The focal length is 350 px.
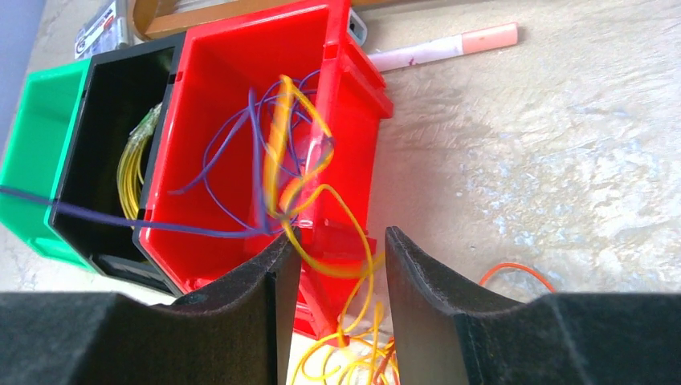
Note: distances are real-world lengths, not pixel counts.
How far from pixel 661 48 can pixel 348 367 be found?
0.777ft

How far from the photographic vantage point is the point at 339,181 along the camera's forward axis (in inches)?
7.41

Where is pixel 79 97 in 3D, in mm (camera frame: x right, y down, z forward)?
(-216, -82, 279)

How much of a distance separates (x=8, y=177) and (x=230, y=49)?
0.880ft

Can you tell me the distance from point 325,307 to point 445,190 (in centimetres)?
9.7

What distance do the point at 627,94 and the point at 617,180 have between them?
0.147 ft

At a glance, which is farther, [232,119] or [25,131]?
[25,131]

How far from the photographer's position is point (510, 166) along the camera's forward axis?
19.3 centimetres

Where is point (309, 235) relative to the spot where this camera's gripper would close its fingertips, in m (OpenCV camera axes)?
(-0.015, 0.001, 0.005)

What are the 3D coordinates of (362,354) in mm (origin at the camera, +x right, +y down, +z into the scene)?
(9, 94, 209)

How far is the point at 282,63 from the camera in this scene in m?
0.226

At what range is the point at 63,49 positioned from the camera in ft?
1.682

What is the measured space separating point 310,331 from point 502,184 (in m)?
0.133

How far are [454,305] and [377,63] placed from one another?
202mm

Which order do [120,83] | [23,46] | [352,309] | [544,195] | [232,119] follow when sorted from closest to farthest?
[544,195] → [352,309] → [232,119] → [120,83] → [23,46]

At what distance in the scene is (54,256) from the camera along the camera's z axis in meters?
0.335

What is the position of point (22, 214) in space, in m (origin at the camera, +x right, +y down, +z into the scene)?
(-0.309, 0.016, 0.329)

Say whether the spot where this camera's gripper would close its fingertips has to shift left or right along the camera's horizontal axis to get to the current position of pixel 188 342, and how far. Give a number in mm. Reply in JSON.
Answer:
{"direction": "left", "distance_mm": 21}

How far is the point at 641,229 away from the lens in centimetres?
16.0

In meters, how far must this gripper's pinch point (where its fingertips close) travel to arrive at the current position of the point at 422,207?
0.079

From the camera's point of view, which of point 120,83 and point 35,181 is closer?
point 120,83

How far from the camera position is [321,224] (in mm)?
160

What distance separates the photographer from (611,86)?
17.7 cm

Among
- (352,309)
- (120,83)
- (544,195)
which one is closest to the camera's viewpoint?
(544,195)

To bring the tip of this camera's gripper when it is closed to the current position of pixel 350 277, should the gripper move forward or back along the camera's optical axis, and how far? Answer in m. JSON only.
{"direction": "forward", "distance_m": 0.041}

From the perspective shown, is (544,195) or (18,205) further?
(18,205)

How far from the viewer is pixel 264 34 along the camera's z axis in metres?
0.204
